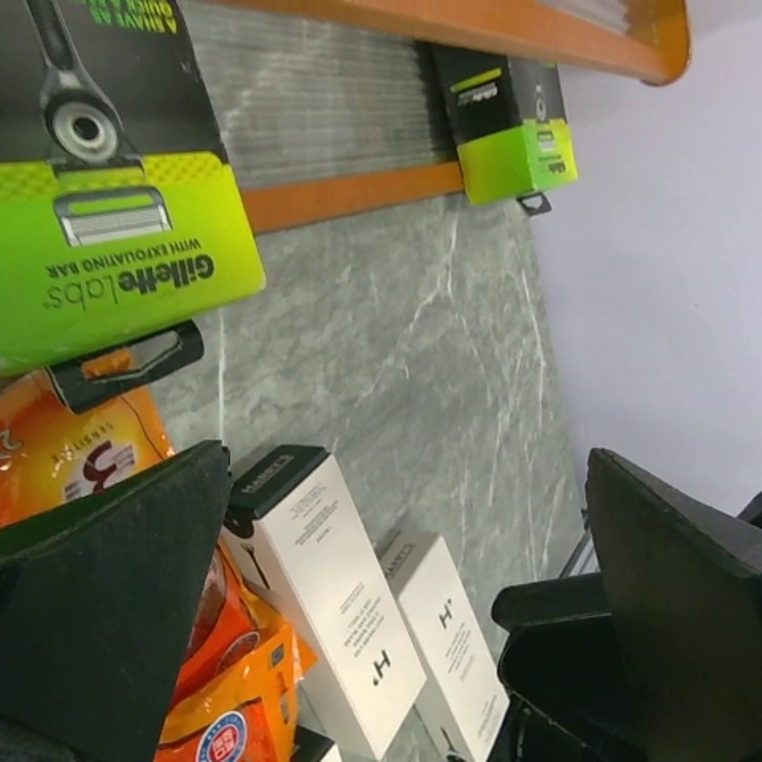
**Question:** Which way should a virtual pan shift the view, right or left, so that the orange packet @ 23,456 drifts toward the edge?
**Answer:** right

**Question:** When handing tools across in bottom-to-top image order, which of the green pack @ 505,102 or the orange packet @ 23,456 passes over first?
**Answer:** the orange packet

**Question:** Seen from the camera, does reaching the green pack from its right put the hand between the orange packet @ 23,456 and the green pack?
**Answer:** no

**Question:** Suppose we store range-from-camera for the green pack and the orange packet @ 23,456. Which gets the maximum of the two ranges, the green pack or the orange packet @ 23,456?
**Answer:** the green pack

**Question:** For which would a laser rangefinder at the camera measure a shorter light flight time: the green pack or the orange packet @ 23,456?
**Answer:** the orange packet

